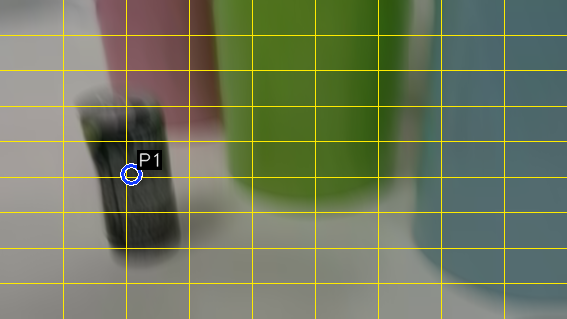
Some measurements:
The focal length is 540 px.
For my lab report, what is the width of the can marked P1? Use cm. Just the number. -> 4.6
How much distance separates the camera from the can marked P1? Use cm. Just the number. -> 34.1
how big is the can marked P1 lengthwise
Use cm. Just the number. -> 11.3
